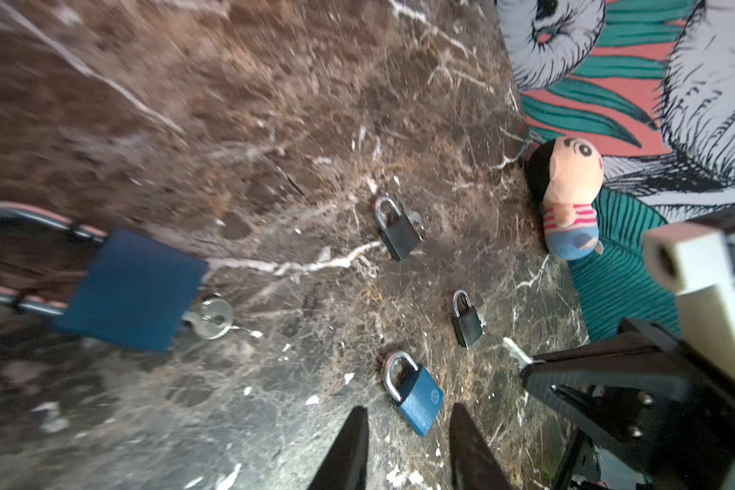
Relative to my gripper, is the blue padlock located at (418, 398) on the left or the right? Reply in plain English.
With the gripper as reference, the blue padlock located at (418, 398) sits to the right.
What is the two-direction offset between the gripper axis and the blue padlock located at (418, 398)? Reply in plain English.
To center the blue padlock located at (418, 398) on the tool axis, the gripper moves 12 millimeters to the right and 111 millimeters down.
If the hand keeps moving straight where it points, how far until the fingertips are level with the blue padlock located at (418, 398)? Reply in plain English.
The forward offset of the blue padlock located at (418, 398) from the gripper's fingertips along the approach axis is 96 millimeters.
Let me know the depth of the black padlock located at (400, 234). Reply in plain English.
Measured from the camera, the black padlock located at (400, 234) is 250 millimeters away.
